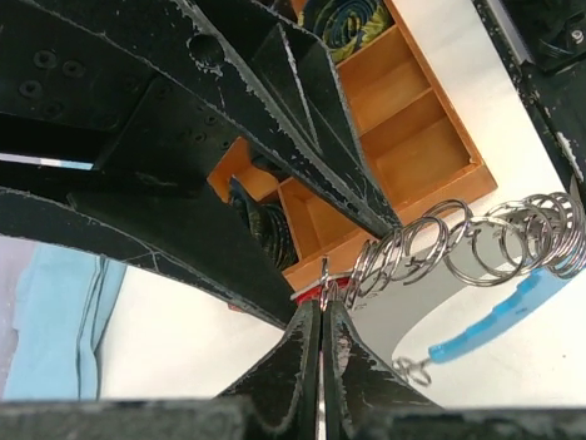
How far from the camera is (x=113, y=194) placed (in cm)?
16.2

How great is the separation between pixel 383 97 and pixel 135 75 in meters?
0.375

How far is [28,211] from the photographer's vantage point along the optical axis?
14.7 cm

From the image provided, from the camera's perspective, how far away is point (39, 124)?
15.5cm

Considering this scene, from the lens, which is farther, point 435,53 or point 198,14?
point 435,53

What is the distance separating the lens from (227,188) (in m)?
0.556

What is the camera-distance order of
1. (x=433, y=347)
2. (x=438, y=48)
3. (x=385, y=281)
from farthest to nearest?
(x=438, y=48), (x=433, y=347), (x=385, y=281)

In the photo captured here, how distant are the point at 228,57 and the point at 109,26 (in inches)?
1.09

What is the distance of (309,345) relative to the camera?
0.343 feet

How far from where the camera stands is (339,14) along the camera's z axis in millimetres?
505

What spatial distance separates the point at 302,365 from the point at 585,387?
31.2cm

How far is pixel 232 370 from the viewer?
19.48 inches

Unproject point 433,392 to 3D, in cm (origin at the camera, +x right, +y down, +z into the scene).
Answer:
(11.2, 13.8, 37.4)

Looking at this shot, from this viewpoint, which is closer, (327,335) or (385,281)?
(327,335)

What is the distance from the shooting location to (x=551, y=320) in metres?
0.343

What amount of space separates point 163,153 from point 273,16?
6.1 cm

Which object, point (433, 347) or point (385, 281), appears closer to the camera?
point (385, 281)

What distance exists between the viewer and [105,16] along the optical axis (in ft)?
0.378

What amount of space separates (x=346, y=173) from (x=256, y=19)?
2.16 inches

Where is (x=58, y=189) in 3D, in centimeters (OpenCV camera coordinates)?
(-6.9, -0.9, 15.0)

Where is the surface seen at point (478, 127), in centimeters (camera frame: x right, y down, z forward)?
(16.5, -8.2, 42.6)

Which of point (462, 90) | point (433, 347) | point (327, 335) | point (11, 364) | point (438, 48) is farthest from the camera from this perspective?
point (11, 364)

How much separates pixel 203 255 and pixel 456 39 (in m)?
0.401
